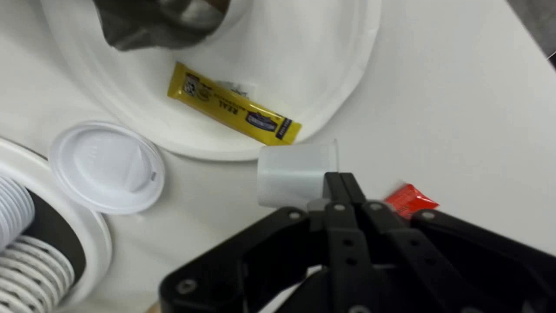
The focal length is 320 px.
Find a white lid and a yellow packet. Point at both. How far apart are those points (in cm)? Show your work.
White lid: at (106, 167), depth ≈ 28.3 cm
Yellow packet: at (234, 106), depth ≈ 25.3 cm
Gap across the image ≈ 12.8 cm
Depth gap = 28.3 − 25.3 = 3.0 cm
Total distance = √(gap across the image² + depth gap²) = √(12.8² + 3.0²) = 13.1 cm
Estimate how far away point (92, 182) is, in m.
0.29
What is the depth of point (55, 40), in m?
0.24
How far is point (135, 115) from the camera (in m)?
0.25
